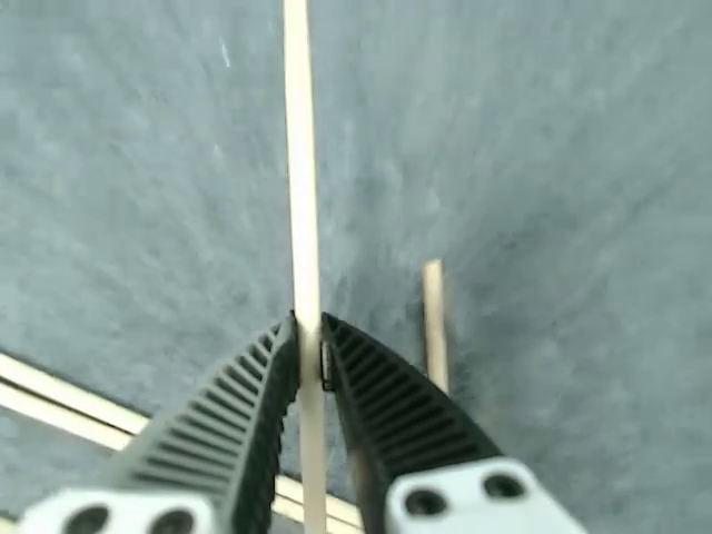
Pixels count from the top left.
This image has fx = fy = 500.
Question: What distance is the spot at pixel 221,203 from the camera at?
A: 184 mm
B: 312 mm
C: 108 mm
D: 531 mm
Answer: A

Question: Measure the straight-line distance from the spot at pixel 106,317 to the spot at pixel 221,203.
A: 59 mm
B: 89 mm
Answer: A

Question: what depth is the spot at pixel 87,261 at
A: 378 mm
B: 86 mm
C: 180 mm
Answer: C

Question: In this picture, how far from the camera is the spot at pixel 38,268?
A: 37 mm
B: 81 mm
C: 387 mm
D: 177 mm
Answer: D

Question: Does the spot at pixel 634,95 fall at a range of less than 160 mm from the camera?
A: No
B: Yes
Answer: A

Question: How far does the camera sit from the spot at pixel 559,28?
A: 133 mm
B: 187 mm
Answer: B

